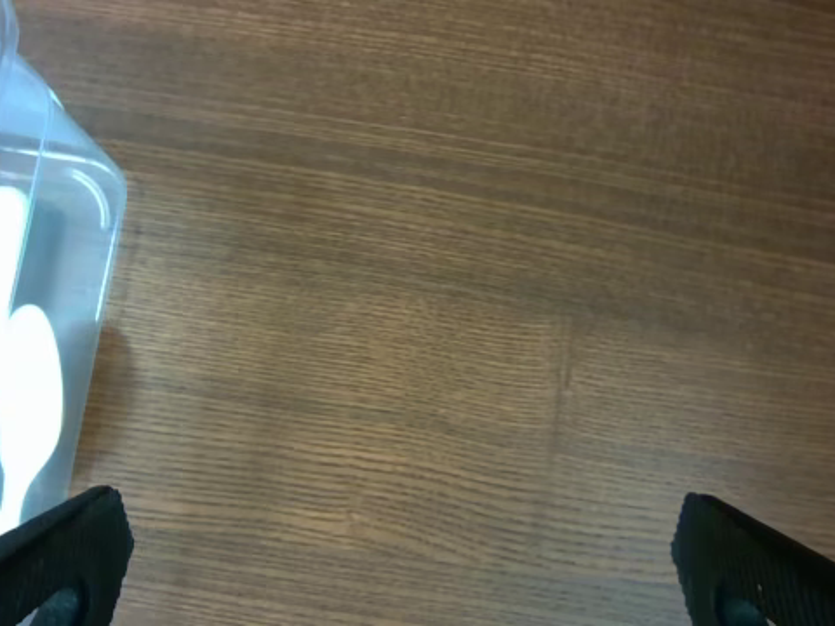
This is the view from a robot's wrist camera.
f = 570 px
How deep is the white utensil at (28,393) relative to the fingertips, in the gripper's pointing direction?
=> 9.5cm
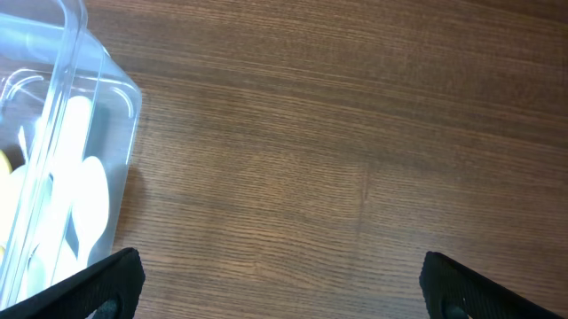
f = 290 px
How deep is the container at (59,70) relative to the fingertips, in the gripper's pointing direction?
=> 6.3cm
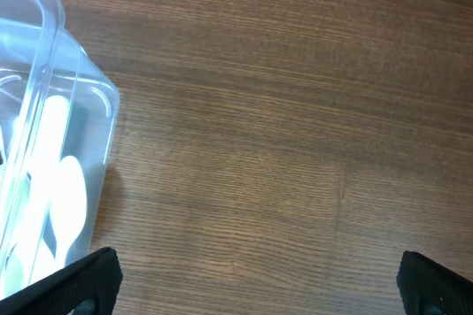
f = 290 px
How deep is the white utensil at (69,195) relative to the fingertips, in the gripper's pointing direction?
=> 9.7cm
